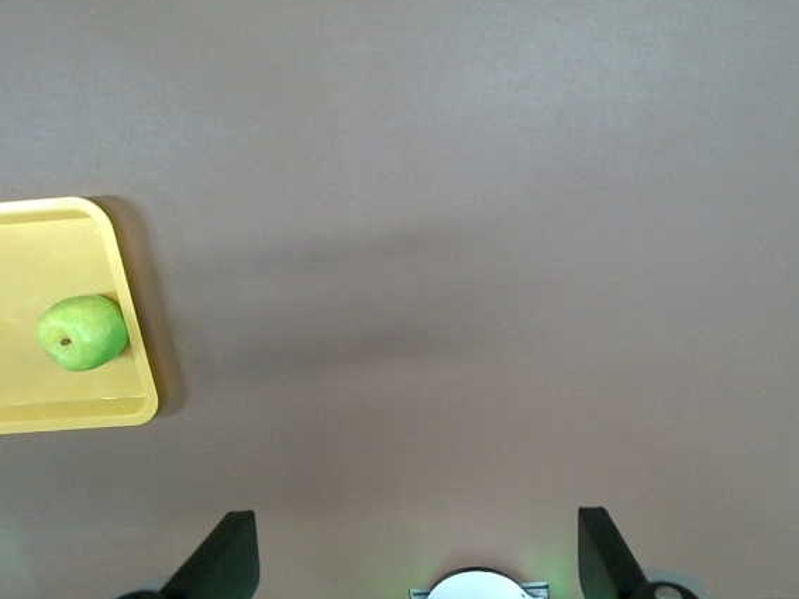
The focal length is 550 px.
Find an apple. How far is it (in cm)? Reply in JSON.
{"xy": [83, 331], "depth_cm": 56.2}
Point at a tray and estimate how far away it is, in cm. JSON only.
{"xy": [71, 405], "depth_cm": 65.6}
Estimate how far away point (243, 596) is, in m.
0.138
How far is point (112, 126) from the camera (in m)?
0.562
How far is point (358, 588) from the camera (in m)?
0.744
